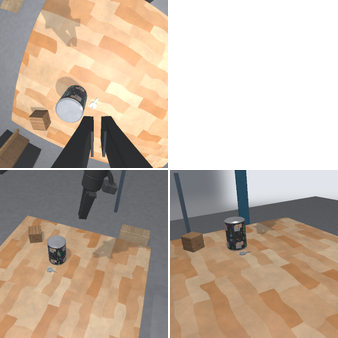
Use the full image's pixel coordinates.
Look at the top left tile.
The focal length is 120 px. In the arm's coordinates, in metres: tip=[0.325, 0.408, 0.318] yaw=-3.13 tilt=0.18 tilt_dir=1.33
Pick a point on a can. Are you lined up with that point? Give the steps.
Can: pixel (72, 104)
Spot straight below the gripper: (98, 70)
Error right in the image ≈ -0.063 m
Error up in the image ≈ -0.063 m
Image right, in the arm's axes = (cos(yaw), sin(yaw)) = (cos(-3.13), sin(-3.13)) = (-1.000, -0.012)
Image up, in the arm's axes = (-sin(yaw), cos(yaw)) = (0.012, -1.000)
Move = error right * image right + error up * image up = -0.063 * (-1.000, -0.012) + (-0.063) * (0.012, -1.000) = (0.062, 0.064) m
Target = tip + move = (0.325, 0.408) + (0.062, 0.064) = (0.387, 0.472) m
Length of the move = sqrt(0.062^2 + 0.064^2) = 0.089 m
Lined up (within 0.02 m)? 0.089 >= 0.02, so no
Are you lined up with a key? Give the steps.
Key: pixel (93, 104)
Spot straight below the gripper: (98, 70)
Error right in the image ≈ -0.015 m
Error up in the image ≈ -0.116 m
Image right, in the arm's axes = (cos(yaw), sin(yaw)) = (cos(-3.13), sin(-3.13)) = (-1.000, -0.012)
Image up, in the arm's axes = (-sin(yaw), cos(yaw)) = (0.012, -1.000)
Move = error right * image right + error up * image up = -0.015 * (-1.000, -0.012) + (-0.116) * (0.012, -1.000) = (0.014, 0.116) m
Target = tip + move = (0.325, 0.408) + (0.014, 0.116) = (0.339, 0.524) m
Length of the move = sqrt(0.014^2 + 0.116^2) = 0.117 m
Lined up (within 0.02 m)? 0.117 >= 0.02, so no
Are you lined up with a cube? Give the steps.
Cube: pixel (40, 120)
Spot straight below the gripper: (98, 70)
Error right in the image ≈ -0.195 m
Error up in the image ≈ -0.161 m
Image right, in the arm's axes = (cos(yaw), sin(yaw)) = (cos(-3.13), sin(-3.13)) = (-1.000, -0.012)
Image up, in the arm's axes = (-sin(yaw), cos(yaw)) = (0.012, -1.000)
Move = error right * image right + error up * image up = -0.195 * (-1.000, -0.012) + (-0.161) * (0.012, -1.000) = (0.193, 0.163) m
Target = tip + move = (0.325, 0.408) + (0.193, 0.163) = (0.518, 0.571) m
Length of the move = sqrt(0.193^2 + 0.163^2) = 0.253 m
Lined up (within 0.02 m)? 0.253 >= 0.02, so no
